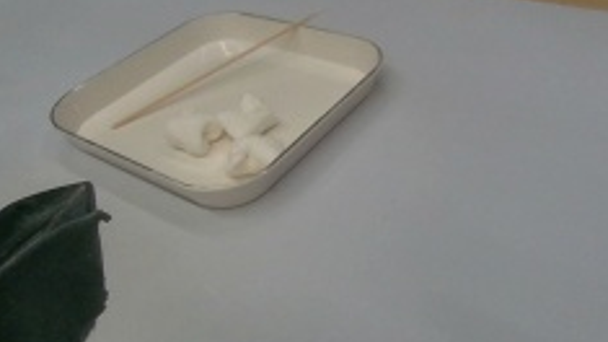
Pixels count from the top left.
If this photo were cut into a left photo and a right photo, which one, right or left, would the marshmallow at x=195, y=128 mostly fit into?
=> Left.
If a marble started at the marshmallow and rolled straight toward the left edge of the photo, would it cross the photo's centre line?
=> No.
